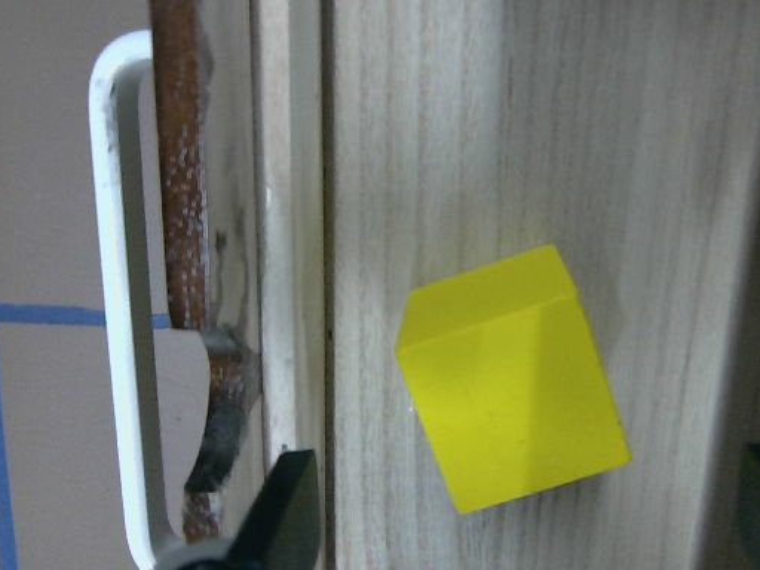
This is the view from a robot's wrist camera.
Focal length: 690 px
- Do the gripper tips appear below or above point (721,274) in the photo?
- below
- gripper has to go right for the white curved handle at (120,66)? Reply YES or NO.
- NO
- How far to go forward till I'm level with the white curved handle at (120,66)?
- 2.3 cm
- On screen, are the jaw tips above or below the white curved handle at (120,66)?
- below
